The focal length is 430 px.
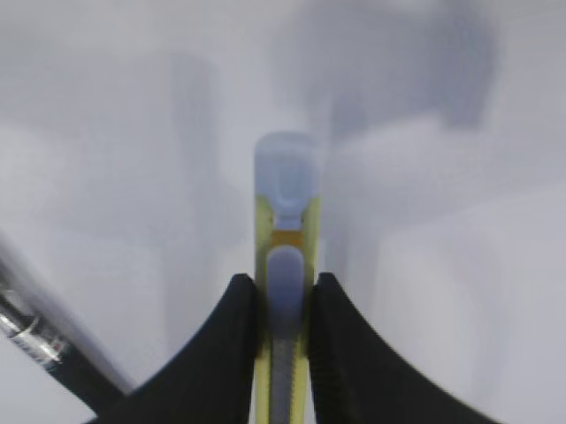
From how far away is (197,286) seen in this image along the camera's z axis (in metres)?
0.15

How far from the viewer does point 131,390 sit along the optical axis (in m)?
0.18

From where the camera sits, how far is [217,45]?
11.2 centimetres

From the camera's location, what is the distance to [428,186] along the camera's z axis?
13.3 cm

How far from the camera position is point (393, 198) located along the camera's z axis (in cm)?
13.5

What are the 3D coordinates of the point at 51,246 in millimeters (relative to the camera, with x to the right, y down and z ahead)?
(-77, 17, 145)

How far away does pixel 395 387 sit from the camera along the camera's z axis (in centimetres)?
6.8

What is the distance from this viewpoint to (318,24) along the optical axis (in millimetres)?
109

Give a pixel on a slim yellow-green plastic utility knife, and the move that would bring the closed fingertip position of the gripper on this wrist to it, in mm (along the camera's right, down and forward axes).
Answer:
(285, 291), offset (1, -2, -16)

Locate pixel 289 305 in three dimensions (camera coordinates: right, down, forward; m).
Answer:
(0.001, 0.027, 0.108)

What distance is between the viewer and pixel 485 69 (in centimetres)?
11.5

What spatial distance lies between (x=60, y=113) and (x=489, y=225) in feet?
0.44

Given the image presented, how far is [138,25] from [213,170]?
44mm

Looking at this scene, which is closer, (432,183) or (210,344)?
(210,344)

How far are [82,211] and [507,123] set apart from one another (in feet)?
0.42

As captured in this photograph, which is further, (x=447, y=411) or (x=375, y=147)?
(x=375, y=147)

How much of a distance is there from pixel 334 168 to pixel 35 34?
8.7cm

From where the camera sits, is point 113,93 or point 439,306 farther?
point 439,306
